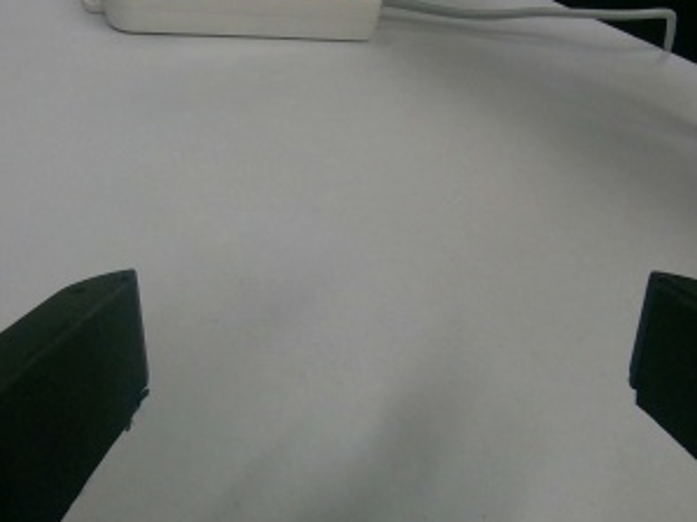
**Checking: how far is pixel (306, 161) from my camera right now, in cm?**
It's about 23.3 cm away.

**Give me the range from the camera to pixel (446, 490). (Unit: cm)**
Pixel (446, 490) sits about 14.6 cm away.

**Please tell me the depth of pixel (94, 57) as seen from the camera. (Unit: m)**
0.248 m or so.

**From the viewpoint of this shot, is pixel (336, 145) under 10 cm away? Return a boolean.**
False

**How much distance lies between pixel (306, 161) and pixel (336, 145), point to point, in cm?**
About 2.3 cm, straight-line.

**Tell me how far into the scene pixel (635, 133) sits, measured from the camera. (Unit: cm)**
It's about 34.3 cm away.

